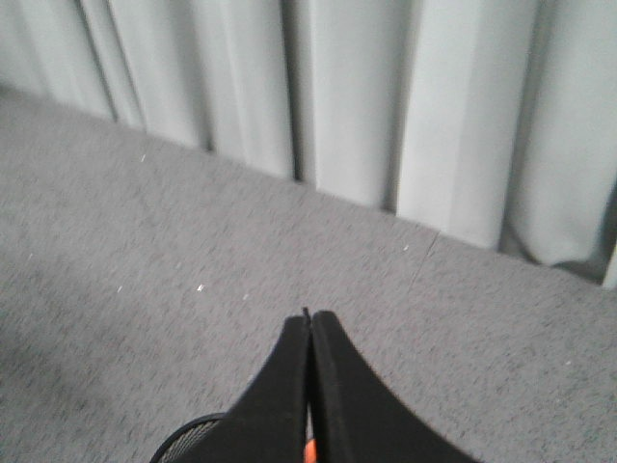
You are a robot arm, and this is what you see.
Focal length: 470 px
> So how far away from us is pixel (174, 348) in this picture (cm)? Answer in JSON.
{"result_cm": 47.1}
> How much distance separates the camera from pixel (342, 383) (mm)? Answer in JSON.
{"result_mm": 80}
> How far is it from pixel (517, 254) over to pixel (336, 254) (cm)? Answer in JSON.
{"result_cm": 23.0}
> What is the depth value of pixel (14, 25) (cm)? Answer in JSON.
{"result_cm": 76.7}
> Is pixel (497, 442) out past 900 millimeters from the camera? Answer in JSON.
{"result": false}
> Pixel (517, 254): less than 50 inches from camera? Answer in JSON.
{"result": true}
